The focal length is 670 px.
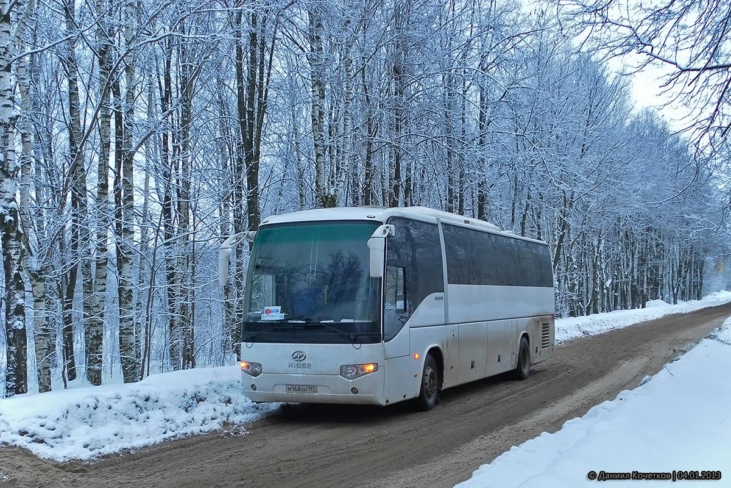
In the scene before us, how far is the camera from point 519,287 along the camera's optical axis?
1628cm

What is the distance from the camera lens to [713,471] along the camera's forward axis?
18.6ft

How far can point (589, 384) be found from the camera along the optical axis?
46.0ft

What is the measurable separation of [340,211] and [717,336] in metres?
17.1

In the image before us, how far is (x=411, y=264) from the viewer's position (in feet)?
35.9

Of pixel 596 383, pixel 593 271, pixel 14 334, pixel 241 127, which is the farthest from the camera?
pixel 593 271

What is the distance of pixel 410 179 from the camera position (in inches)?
1042

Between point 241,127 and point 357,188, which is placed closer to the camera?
point 241,127

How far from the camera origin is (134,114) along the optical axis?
14602 mm

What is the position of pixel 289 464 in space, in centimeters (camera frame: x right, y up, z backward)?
(-87, -252, -766)

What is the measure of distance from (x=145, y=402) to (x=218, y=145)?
42.9 feet

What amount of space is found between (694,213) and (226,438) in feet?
148

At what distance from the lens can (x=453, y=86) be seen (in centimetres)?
1847

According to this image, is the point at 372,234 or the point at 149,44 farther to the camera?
the point at 149,44

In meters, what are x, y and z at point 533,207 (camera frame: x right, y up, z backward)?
(8.47, 1.83, -33.72)

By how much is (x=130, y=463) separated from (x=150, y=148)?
10223 millimetres

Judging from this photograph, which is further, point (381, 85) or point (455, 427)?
point (381, 85)

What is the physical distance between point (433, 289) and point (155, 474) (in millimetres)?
5883

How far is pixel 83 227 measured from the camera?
13977 millimetres

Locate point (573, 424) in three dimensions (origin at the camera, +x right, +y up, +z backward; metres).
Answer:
(2.60, -2.26, -8.35)

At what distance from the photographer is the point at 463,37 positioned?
18.5 m

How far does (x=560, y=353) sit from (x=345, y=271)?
46.3ft

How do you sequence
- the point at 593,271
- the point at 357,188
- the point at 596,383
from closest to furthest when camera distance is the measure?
the point at 596,383 → the point at 357,188 → the point at 593,271
